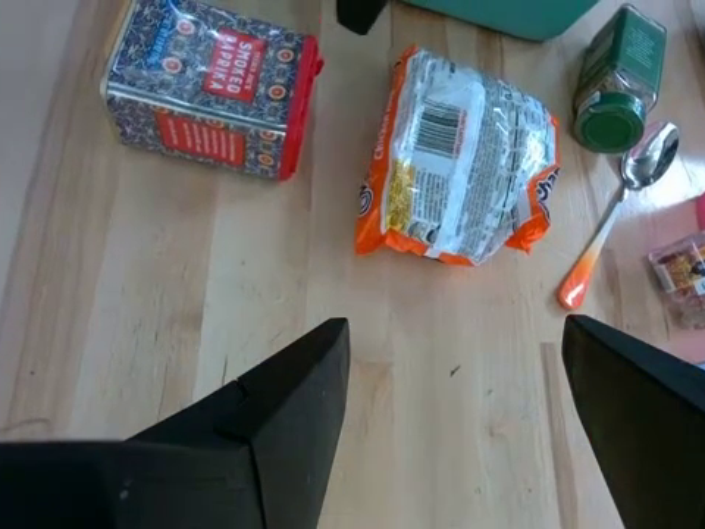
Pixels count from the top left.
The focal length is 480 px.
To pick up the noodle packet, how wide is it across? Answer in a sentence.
I'd estimate 103 millimetres.
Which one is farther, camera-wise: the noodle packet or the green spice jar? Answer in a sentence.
The farther one is the green spice jar.
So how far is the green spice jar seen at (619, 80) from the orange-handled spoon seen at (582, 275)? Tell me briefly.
About 133 millimetres.
